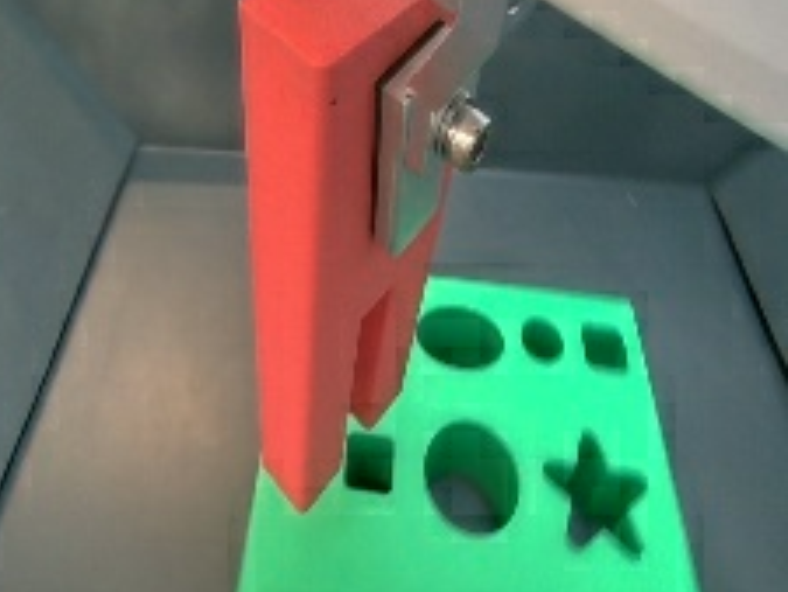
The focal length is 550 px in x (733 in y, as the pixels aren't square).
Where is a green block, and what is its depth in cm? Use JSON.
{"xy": [509, 530], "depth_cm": 28.6}
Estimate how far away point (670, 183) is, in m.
0.494
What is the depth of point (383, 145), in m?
0.121
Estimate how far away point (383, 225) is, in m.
0.137
